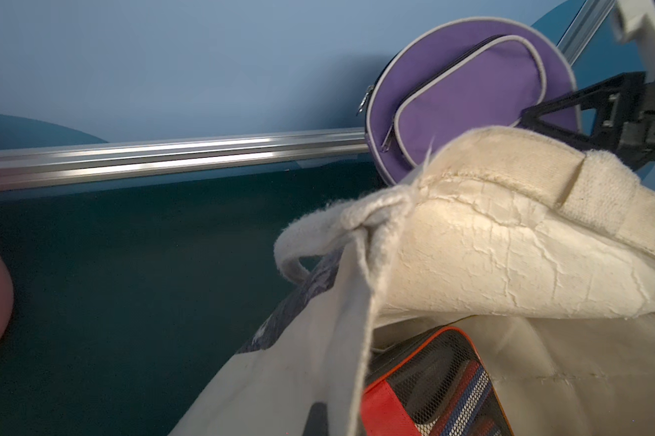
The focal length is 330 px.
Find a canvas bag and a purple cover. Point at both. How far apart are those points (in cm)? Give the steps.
Canvas bag: at (631, 315), depth ≈ 17.9 cm
Purple cover: at (483, 95), depth ≈ 33.3 cm
Offset in the image plane ≈ 16.1 cm
Depth offset = 33.3 - 17.9 = 15.4 cm
Straight-line distance = sqrt(offset in the image plane^2 + depth offset^2) = sqrt(16.1^2 + 15.4^2) = 22.3 cm
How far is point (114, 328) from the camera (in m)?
0.336
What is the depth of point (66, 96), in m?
0.376
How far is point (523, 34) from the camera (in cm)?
31.8
